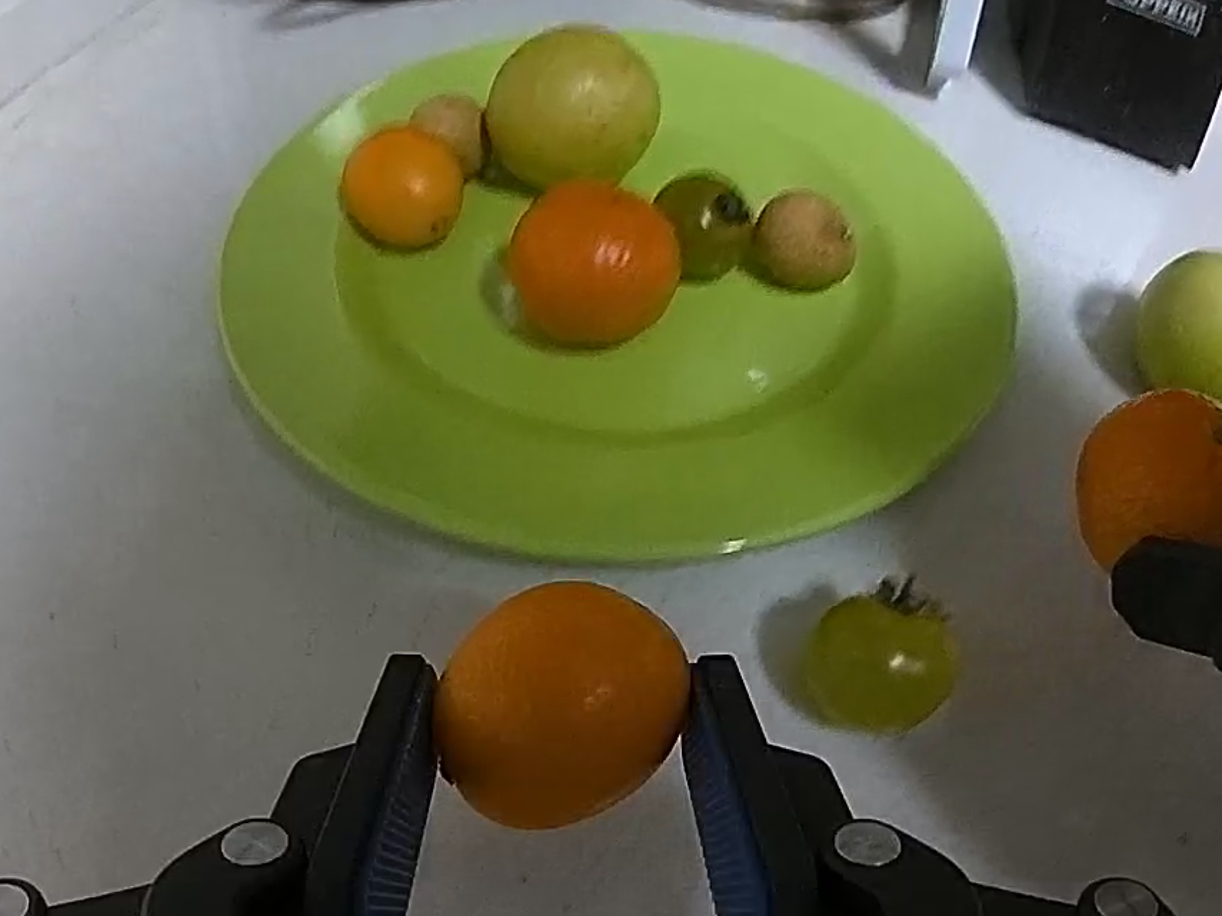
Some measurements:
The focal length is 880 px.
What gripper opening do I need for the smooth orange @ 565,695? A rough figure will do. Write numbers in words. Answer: Three centimetres.
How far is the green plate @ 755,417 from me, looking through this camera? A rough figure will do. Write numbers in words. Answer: Twenty centimetres.
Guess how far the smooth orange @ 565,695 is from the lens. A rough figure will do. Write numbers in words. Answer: Ten centimetres.
